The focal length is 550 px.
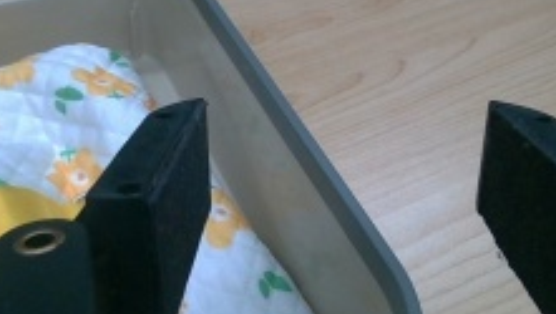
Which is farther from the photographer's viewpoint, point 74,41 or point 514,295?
point 74,41

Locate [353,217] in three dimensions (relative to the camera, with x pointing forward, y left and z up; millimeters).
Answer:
(175, -24, -19)

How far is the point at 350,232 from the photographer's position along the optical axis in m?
0.178

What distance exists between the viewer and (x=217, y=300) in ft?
0.706

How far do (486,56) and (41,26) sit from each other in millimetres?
281

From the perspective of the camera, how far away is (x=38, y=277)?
0.063 metres

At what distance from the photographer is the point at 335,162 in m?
0.301

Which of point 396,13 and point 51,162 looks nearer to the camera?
point 51,162

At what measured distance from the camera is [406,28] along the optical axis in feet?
1.243

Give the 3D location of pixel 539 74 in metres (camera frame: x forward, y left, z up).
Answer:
(0.360, -0.177, 0.056)

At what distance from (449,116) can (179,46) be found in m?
0.165

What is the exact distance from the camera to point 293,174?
0.206 meters

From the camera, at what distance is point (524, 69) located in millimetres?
362

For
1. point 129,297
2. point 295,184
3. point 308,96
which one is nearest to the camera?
point 129,297

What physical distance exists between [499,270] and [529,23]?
0.701ft

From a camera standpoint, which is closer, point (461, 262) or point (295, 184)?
point (295, 184)

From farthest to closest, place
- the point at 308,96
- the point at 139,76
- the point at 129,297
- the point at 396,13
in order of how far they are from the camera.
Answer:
1. the point at 396,13
2. the point at 308,96
3. the point at 139,76
4. the point at 129,297

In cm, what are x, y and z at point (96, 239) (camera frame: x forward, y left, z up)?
(7.4, 2.4, -1.1)

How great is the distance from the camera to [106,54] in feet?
0.948

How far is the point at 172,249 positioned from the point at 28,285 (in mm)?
23

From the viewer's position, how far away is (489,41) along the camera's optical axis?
0.377 metres

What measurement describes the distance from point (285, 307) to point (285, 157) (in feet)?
0.197

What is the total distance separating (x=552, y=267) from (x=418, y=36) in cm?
31.6
